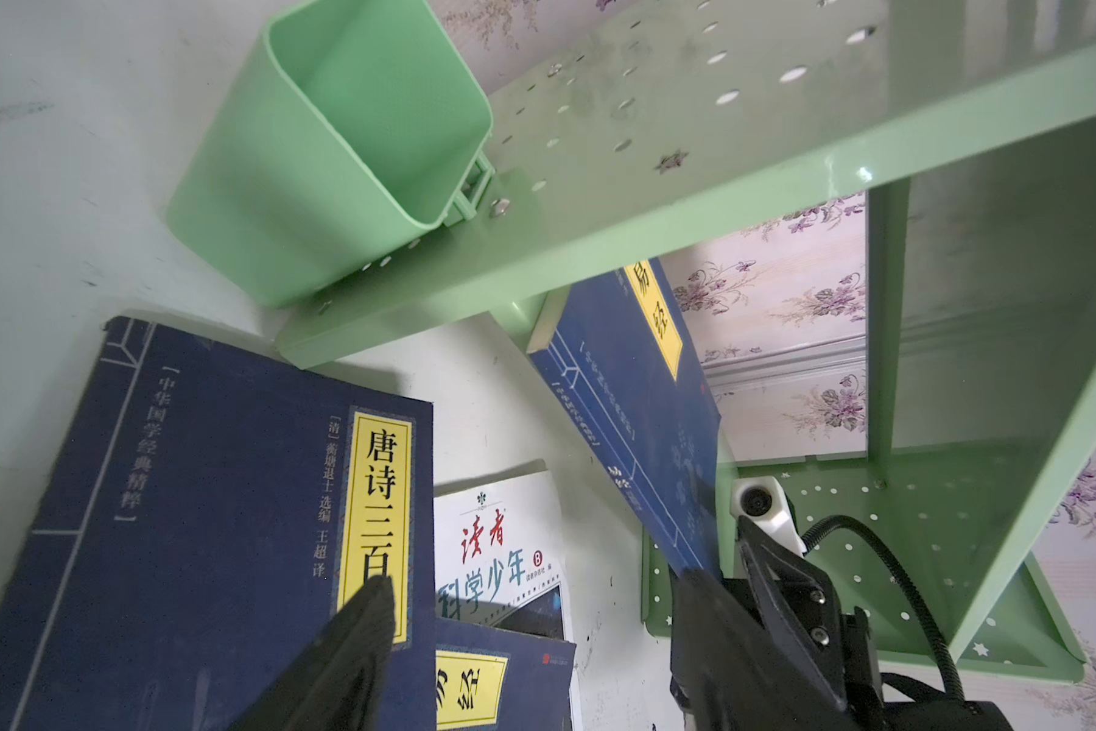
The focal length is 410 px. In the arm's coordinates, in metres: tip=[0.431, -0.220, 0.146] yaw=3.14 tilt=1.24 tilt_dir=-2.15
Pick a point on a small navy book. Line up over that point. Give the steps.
Small navy book: pixel (241, 491)
Going straight down, the gripper lands at: (279, 591)
Error right in the picture: about -0.018 m
Error up in the picture: about 0.030 m
Picture right, in the arm's axes = (cos(yaw), sin(yaw)) = (cos(3.14), sin(3.14)) = (-1.000, 0.002)
Picture up, in the arm's axes = (-sin(yaw), cos(yaw)) = (-0.002, -1.000)
Move = error right * picture right + error up * picture up = -0.018 * (-1.000, 0.002) + 0.030 * (-0.002, -1.000) = (0.018, -0.030) m
Target = tip + move = (0.431, -0.220) + (0.018, -0.030) = (0.449, -0.250) m
Length of the move = sqrt(0.018^2 + (-0.030)^2) = 0.035 m
Lined up already (within 0.02 m)? 0.035 >= 0.02, so no
